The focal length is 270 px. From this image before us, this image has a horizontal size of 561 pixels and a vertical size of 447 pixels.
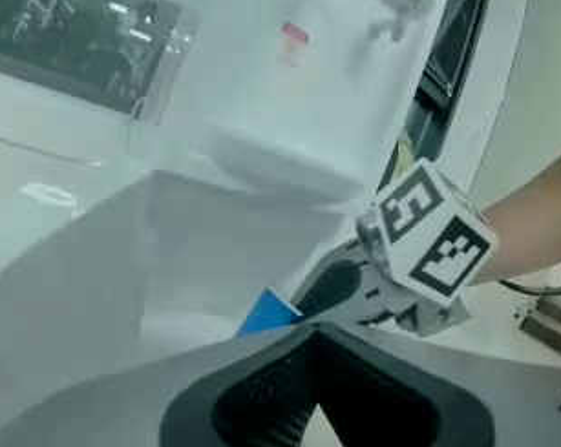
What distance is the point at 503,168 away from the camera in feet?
3.325

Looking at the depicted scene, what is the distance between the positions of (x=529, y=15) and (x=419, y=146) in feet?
3.162

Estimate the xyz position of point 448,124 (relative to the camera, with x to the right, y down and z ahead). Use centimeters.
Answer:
(89.3, -51.7, 125.3)

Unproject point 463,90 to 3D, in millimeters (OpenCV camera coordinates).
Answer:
(974, -705, 1188)

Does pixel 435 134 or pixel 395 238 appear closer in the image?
pixel 395 238

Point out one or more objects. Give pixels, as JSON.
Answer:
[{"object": "cup", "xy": [265, 318]}]

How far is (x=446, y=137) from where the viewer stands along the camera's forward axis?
1.258 m

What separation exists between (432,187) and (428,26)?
1.031 feet

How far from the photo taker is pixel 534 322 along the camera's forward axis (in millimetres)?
896

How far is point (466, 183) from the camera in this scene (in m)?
1.156

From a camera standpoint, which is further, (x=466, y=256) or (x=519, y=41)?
(x=519, y=41)

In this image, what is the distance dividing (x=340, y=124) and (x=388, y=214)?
0.568 ft

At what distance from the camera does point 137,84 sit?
0.705 m

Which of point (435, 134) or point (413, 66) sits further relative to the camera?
point (435, 134)

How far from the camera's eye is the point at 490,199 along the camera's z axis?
105.8 centimetres

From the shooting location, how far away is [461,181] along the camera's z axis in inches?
46.42

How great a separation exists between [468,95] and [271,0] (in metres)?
1.439

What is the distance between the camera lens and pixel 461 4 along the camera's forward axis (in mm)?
1137
